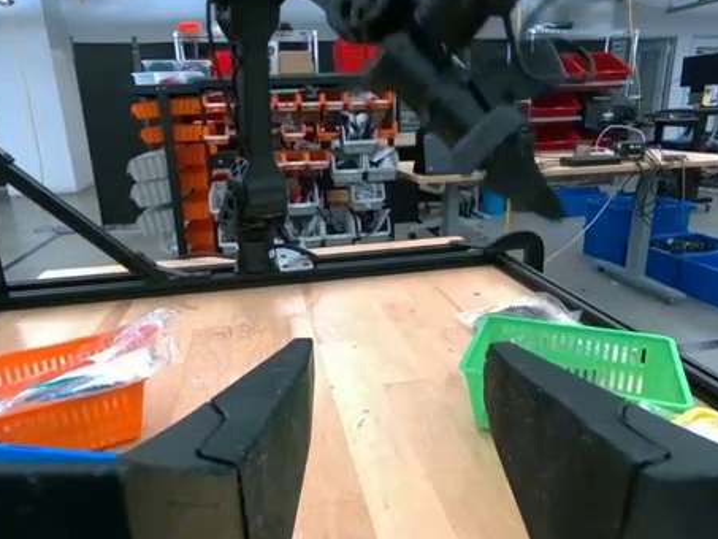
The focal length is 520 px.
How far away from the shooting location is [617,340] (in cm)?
43.5

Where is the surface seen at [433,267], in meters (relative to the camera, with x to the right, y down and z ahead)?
(0.115, -0.004, 0.802)

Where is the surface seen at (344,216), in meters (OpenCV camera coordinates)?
(-0.073, -0.268, 2.608)

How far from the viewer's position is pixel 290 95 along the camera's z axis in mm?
2390

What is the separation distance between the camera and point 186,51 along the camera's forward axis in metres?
3.692

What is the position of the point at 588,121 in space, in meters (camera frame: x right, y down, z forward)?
(1.526, -0.985, 3.456)

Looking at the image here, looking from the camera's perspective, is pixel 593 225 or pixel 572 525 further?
pixel 593 225

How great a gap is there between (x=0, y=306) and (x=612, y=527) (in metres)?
0.808

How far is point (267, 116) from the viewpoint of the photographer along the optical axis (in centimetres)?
66.5

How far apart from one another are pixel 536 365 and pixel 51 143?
205.25 inches

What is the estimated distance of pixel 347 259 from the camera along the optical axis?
82.2cm

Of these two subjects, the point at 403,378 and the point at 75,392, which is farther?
the point at 403,378

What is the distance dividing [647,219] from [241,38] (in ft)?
9.688

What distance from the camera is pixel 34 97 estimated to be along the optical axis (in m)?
4.305

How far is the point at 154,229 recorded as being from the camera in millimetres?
2833

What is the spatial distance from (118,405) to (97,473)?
40.2cm

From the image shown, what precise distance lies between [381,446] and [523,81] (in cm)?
31.0

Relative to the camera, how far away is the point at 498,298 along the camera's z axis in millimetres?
677

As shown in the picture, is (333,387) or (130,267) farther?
(130,267)

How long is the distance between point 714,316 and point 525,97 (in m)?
2.766

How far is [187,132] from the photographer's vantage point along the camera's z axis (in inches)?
99.09

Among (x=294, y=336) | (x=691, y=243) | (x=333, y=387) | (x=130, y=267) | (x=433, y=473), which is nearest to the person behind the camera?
(x=433, y=473)

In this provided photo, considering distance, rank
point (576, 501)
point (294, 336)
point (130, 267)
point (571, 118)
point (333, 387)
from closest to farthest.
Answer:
1. point (576, 501)
2. point (333, 387)
3. point (294, 336)
4. point (130, 267)
5. point (571, 118)
